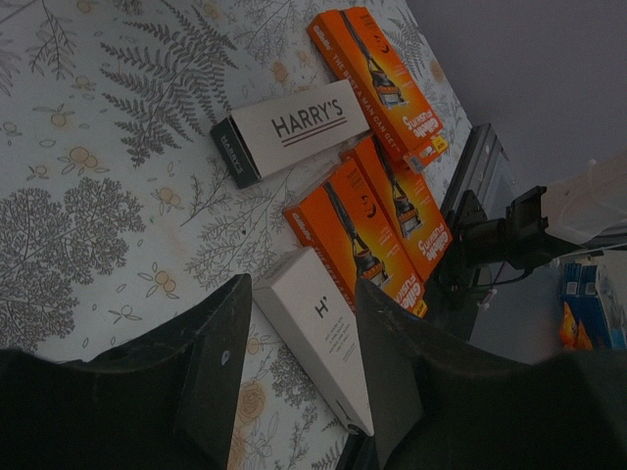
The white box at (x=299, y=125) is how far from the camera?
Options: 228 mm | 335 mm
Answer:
335 mm
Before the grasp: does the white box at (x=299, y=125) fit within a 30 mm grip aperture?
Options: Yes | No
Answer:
No
